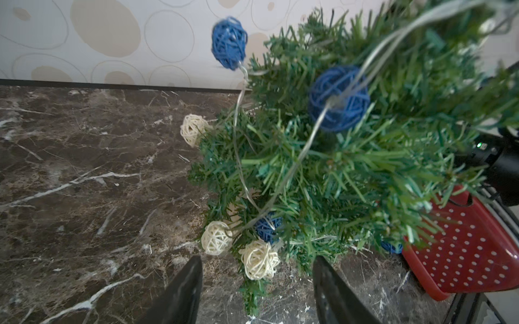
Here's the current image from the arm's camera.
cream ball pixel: (259, 262)
